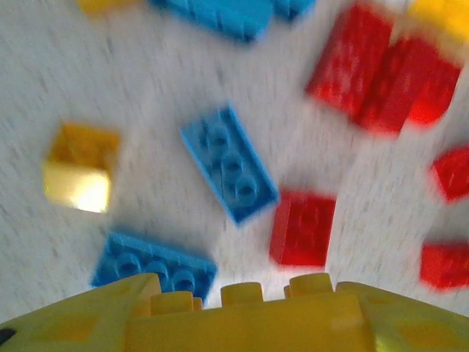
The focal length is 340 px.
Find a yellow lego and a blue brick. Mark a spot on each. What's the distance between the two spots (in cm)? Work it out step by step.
Yellow lego: pixel (80, 164), depth ≈ 16.6 cm
Blue brick: pixel (217, 142), depth ≈ 19.0 cm
Offset in the image plane ≈ 6.7 cm
Depth offset = 19.0 - 16.6 = 2.4 cm
Distance = √(offset in the image plane² + depth offset²) = √(6.7² + 2.4²) = 7.1 cm
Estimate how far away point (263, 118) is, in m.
0.215
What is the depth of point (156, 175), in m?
0.201
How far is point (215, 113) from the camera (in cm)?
18.7
